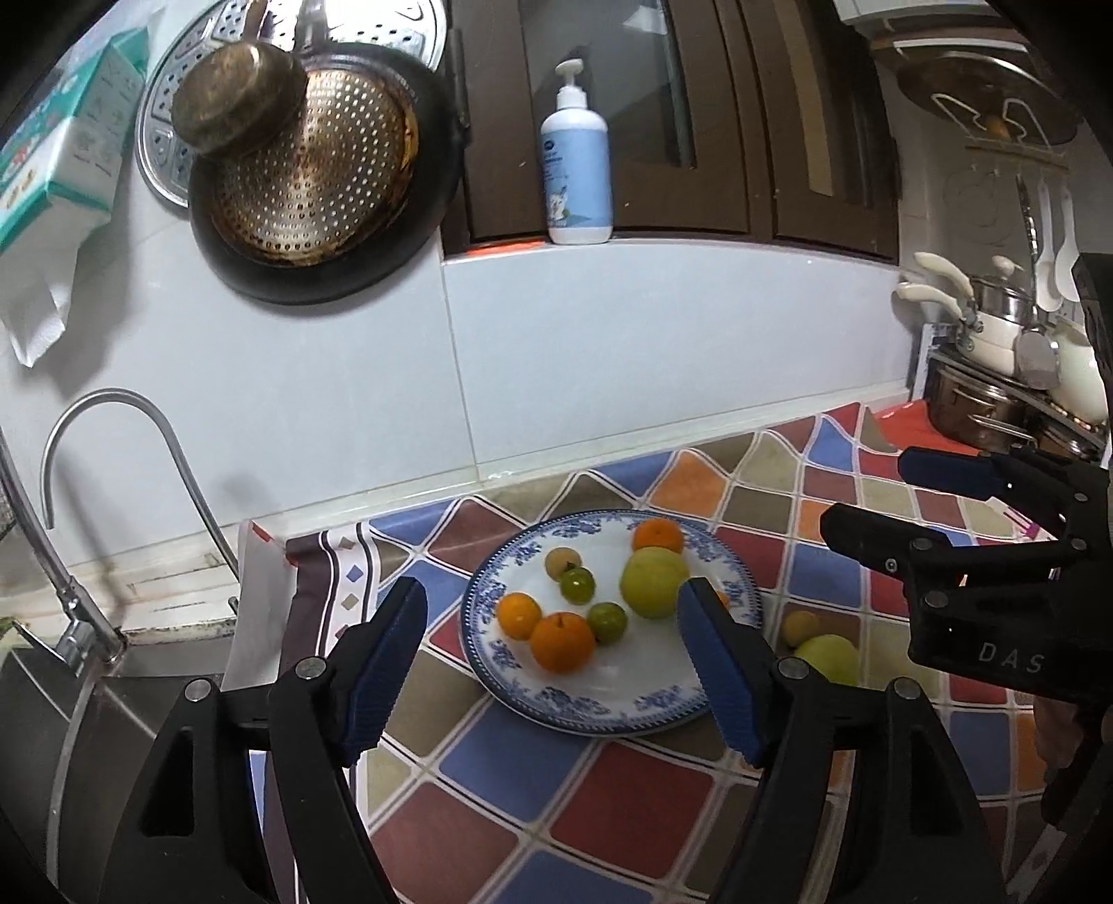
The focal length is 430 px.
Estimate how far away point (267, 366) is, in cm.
29.6
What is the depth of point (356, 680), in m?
0.071
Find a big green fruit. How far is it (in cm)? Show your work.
Position in the image: (654, 572)
Edges: (638, 614), (666, 549)
Apparent size = sqrt((666 - 638)^2 + (614 - 549)^2) = 71 px
Actual size ≈ 4.9 cm
Depth = focal length * actual size / apparent size = 430 * 4.9 / 71 = 29.7 cm
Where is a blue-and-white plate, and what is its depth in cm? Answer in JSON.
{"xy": [639, 685], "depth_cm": 24.0}
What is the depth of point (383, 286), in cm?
30.0
